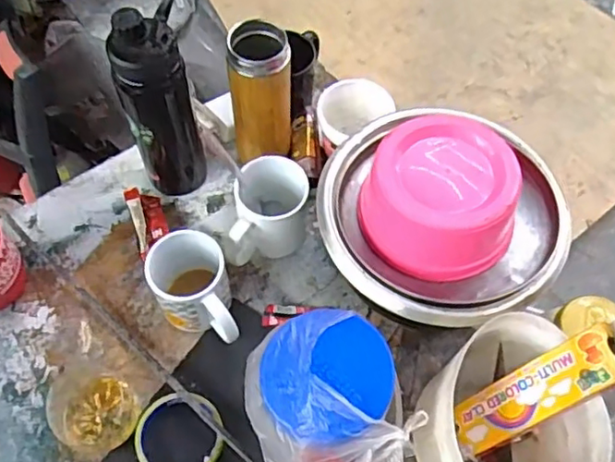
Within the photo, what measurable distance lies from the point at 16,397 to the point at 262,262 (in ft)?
0.993

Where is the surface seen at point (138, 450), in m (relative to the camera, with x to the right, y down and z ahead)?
(-0.168, 0.218, 0.604)

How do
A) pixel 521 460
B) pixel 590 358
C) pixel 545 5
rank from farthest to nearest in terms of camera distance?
pixel 545 5 > pixel 521 460 > pixel 590 358

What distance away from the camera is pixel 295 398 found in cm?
51.9

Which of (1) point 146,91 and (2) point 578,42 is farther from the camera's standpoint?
(2) point 578,42

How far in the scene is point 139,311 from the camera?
0.695 metres

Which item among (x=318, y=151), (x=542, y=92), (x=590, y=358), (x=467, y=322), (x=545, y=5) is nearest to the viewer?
(x=590, y=358)

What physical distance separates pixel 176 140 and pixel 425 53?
4.537 ft

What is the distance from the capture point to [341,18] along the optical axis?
6.551ft

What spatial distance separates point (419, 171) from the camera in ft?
1.920

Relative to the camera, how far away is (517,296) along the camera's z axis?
1.900 feet

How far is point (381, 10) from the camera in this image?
2.009m

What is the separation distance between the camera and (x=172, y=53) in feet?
1.923

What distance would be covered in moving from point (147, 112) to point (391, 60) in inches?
53.70

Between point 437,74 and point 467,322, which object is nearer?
point 467,322

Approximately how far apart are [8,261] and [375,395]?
16.20 inches

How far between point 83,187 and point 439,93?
131.4 cm

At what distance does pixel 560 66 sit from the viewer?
1892mm

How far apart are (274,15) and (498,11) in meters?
0.762

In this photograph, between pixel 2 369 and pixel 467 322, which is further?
pixel 2 369

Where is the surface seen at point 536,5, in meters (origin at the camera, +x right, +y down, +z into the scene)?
(0.783, -0.771, 2.071)

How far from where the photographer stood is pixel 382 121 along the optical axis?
69.0cm

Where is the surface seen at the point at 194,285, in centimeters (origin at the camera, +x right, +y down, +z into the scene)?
(-12.8, 6.2, 68.5)
